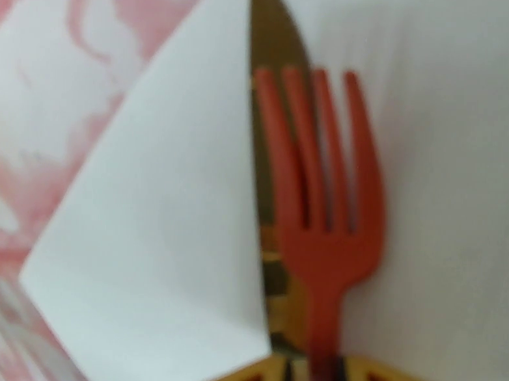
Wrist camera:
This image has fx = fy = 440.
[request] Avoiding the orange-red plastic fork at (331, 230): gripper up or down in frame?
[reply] Down
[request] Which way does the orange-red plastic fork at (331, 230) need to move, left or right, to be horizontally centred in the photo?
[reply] Left
